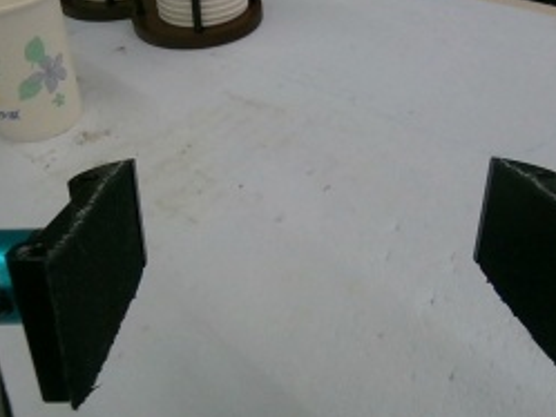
distance camera the surface at (x=284, y=386)
(in millimeters)

Around 175 millimetres

Does the surface at (x=222, y=235) appear closer to the camera than the surface at (x=155, y=152) in this picture? (Y/N)

Y

Tell me if the surface at (x=54, y=103) is nearer to the camera than 190 millimetres. (Y/N)

N

Say the depth of the surface at (x=217, y=130). (in millimeters)

Around 292 millimetres

Estimate the distance between the camera and the surface at (x=184, y=195). (in millimeters)

Around 251 millimetres

What's the depth of the surface at (x=88, y=105) in this frame, in millimeters?

Around 316 millimetres

